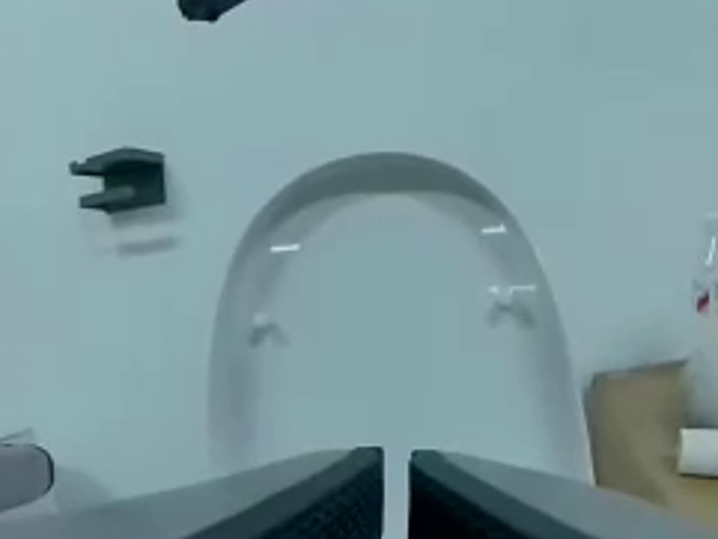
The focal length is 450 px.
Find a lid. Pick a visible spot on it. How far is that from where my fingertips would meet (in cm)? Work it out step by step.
Where the fingertips would meet: at (376, 447), depth: about 10.7 cm
Lid: at (385, 302), depth: about 45.7 cm
Ahead = object depth - fingertip depth = 45.7 - 10.7 = 35.0 cm
Right of the fingertips: about -1.2 cm
Down from the fingertips: about 1.5 cm
Total distance = sqrt(ahead^2 + right^2 + down^2) = sqrt(35.0^2 + (-1.2)^2 + 1.5^2) = 35.1 cm
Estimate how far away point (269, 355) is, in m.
0.463
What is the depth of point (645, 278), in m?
0.613
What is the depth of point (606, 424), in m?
0.488
